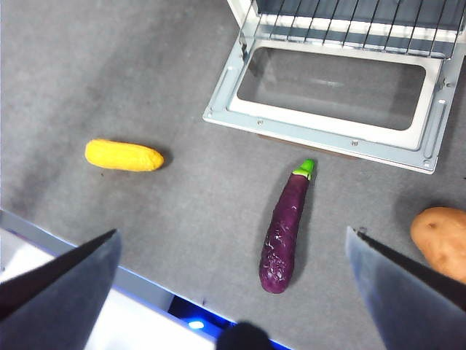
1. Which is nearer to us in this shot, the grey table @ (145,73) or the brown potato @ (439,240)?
The brown potato is closer to the camera.
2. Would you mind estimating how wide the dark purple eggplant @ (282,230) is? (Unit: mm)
Around 34 millimeters, I'd say.
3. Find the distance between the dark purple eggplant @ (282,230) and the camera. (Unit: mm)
387 millimeters from the camera.
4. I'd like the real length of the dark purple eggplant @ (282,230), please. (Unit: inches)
Best guess, 6.1 inches.
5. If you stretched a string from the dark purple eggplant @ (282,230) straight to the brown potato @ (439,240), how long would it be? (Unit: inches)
roughly 6.3 inches
